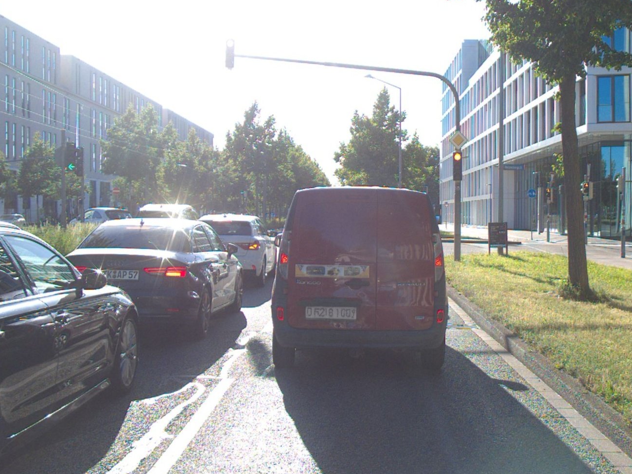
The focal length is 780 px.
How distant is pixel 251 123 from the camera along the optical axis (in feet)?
227

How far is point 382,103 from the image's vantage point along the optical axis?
67.8m

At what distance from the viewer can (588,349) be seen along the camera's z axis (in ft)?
26.4

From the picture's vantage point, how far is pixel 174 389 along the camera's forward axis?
7080 mm

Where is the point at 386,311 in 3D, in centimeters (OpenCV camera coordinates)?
(67, 67, 743)

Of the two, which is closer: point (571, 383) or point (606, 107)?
point (571, 383)

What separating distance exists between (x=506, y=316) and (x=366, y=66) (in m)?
14.0

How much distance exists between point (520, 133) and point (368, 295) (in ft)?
213

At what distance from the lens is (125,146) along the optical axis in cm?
6864

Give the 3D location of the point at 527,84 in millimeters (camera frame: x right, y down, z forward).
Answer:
(18269, -12554, 66407)

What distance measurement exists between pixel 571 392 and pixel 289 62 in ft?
59.8

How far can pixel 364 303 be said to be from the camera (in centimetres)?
748

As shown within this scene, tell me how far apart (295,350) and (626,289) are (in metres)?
10.2

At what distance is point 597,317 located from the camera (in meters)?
10.6

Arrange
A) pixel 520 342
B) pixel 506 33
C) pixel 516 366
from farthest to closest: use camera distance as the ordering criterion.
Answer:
1. pixel 506 33
2. pixel 520 342
3. pixel 516 366

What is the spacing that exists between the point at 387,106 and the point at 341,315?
61.6 m

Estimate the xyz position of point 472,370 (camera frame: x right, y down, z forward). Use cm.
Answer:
(160, 129, 793)

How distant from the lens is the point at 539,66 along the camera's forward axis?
13800 mm

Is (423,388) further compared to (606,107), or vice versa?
(606,107)

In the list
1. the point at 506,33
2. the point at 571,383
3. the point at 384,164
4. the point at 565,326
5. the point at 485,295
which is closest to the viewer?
the point at 571,383

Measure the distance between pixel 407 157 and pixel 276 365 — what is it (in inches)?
2324

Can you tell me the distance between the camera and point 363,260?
24.4ft

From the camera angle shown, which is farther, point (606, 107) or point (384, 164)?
point (384, 164)
